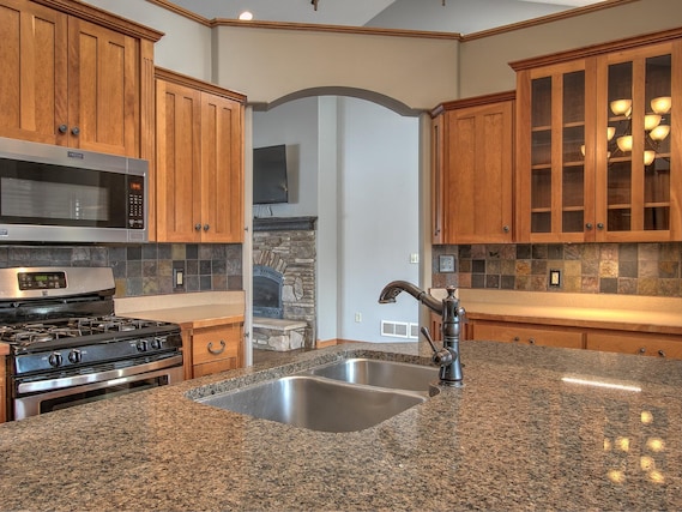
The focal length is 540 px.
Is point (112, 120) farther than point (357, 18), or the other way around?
point (357, 18)

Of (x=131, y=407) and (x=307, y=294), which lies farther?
(x=307, y=294)

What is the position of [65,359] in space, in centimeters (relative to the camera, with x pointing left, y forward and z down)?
(107, 209, 40)

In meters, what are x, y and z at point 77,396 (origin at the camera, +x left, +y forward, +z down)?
(1.05, 2.15, 0.56)

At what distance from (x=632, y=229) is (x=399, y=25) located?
4168mm

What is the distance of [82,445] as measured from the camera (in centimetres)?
89

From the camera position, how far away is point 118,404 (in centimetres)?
113

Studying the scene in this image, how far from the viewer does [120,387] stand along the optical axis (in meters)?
2.31

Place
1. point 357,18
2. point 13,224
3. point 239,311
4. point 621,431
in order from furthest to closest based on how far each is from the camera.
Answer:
1. point 357,18
2. point 239,311
3. point 13,224
4. point 621,431

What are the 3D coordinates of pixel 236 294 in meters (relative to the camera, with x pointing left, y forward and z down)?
(0.69, 3.61, 0.25)

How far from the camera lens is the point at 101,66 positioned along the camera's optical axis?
2.67 m

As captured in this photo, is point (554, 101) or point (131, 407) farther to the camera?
point (554, 101)

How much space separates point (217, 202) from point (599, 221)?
7.41ft

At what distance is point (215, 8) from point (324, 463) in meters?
5.04

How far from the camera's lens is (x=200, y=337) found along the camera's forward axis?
282 centimetres

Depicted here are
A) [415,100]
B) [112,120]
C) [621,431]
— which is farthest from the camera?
[415,100]

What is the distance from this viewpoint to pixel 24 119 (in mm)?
2379

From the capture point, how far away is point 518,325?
316 centimetres

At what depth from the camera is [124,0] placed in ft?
10.4

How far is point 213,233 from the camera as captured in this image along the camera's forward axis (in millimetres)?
3317

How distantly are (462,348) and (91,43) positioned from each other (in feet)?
7.35

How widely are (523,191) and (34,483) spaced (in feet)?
10.3

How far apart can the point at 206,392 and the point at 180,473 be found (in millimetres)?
537
